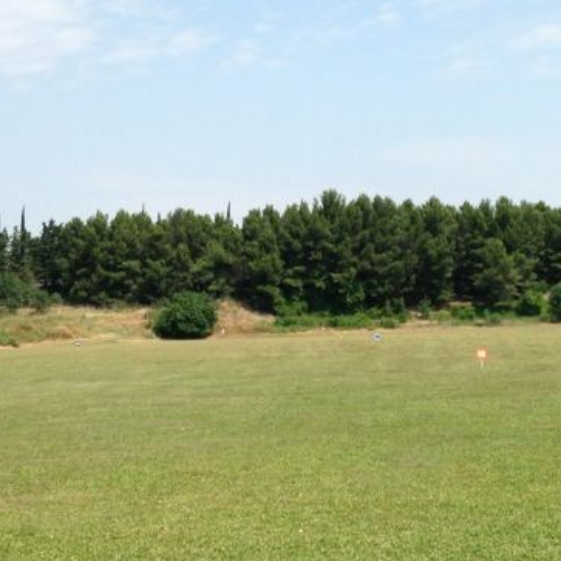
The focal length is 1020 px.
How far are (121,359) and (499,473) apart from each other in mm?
40365

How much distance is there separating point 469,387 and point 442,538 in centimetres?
2067

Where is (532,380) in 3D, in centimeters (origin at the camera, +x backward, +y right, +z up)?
(-3423, 862, -346)

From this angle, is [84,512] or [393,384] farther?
[393,384]

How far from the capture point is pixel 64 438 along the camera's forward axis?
949 inches

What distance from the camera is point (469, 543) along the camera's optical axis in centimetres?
1236

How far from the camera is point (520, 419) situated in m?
24.0

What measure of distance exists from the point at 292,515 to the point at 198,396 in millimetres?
19386

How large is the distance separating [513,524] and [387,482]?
3641 mm

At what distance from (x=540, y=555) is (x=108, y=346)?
2376 inches

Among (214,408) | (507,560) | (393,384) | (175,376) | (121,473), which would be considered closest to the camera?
(507,560)

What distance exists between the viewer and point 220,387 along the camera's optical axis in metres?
36.8

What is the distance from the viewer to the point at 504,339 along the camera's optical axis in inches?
2487

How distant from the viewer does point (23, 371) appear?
47.0 meters

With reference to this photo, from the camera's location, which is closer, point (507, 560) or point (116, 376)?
point (507, 560)

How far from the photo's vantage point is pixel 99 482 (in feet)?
58.7

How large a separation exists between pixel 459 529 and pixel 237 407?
16.9 metres

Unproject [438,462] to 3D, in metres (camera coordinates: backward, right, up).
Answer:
(-18.37, 2.88, -3.34)

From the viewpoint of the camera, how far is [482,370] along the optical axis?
39.7 m

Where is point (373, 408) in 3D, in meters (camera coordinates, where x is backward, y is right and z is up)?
(-27.71, 2.54, -3.52)

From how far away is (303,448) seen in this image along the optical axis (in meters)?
20.7

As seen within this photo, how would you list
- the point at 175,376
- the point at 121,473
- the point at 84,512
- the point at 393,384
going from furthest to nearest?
1. the point at 175,376
2. the point at 393,384
3. the point at 121,473
4. the point at 84,512

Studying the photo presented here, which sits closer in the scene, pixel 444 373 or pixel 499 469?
pixel 499 469
